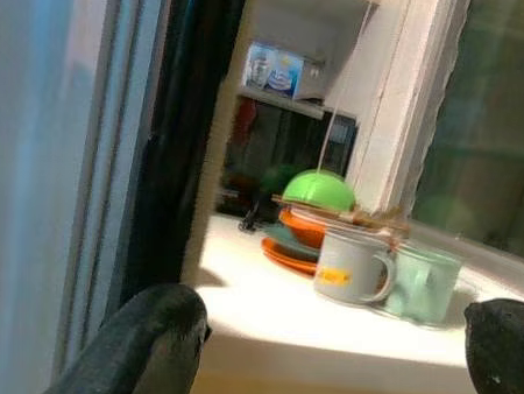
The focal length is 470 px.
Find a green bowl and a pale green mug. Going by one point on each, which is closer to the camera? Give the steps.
Green bowl: pixel (316, 188), depth ≈ 84.3 cm
Pale green mug: pixel (422, 289), depth ≈ 52.4 cm
Comparison: 52.4 < 84.3
Closer: pale green mug
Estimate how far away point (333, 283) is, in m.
0.535
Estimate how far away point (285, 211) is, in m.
0.719
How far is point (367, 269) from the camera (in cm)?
52.6
